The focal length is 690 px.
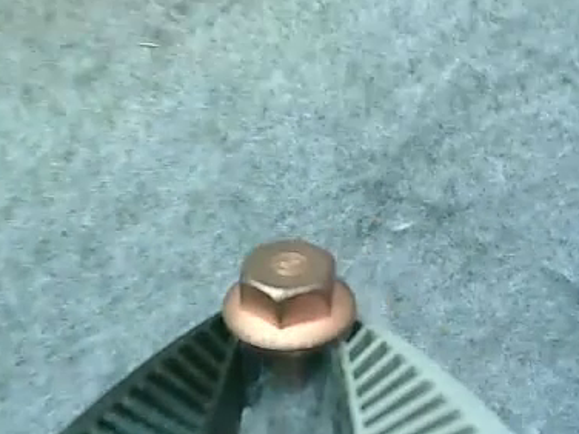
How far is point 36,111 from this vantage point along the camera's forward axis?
26.5 cm

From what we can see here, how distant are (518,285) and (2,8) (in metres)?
0.215

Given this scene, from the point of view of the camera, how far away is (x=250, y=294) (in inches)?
4.24

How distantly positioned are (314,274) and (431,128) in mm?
146

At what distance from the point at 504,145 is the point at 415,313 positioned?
0.217 feet

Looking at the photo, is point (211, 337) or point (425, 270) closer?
point (211, 337)

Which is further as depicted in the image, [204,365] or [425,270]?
[425,270]

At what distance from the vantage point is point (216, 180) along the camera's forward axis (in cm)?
25.4

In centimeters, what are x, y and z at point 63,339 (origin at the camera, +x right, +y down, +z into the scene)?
(-8.6, 4.6, 26.8)

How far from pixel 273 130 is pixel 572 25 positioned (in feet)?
0.352

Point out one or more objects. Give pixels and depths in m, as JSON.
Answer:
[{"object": "bolt", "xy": [291, 291], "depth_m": 0.104}]

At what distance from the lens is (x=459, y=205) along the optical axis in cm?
23.9

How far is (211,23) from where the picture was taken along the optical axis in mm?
250

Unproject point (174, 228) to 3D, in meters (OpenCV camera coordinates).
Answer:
(-0.042, 0.004, 0.258)

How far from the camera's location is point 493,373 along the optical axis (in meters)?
0.241

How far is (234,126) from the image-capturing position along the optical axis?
25.1cm

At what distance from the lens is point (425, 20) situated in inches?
9.33
